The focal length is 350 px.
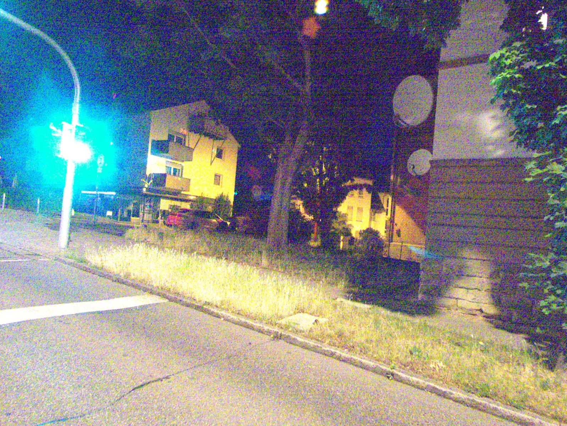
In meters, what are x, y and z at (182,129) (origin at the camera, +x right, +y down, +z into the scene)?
(-9.19, -7.35, 32.78)

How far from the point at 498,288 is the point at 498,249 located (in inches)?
27.1

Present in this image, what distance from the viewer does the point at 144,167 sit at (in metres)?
30.1

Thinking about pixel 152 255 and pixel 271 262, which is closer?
pixel 152 255

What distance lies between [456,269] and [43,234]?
12568 millimetres

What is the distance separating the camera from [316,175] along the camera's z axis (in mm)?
21758

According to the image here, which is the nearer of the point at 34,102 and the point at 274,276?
the point at 274,276

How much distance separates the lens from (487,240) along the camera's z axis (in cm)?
653

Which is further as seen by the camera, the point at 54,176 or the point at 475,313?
the point at 54,176

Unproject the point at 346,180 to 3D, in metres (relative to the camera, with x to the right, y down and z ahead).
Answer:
(4.07, -2.04, 22.39)

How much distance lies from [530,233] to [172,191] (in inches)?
1175

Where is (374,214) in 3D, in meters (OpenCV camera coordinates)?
(11.36, 0.24, 43.26)

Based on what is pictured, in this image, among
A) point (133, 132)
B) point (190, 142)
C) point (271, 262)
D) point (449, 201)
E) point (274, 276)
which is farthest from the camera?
point (190, 142)

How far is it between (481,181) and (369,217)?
3606 centimetres

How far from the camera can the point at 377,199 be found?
43.8 metres

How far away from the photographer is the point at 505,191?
6421 mm

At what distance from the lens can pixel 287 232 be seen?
478 inches

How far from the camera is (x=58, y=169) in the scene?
38.4 metres

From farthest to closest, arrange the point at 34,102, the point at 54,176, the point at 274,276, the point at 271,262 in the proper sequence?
the point at 54,176, the point at 34,102, the point at 271,262, the point at 274,276

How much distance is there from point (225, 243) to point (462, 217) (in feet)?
28.6

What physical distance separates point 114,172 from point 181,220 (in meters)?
14.5

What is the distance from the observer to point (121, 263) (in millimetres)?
7651

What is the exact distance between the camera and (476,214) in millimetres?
6680
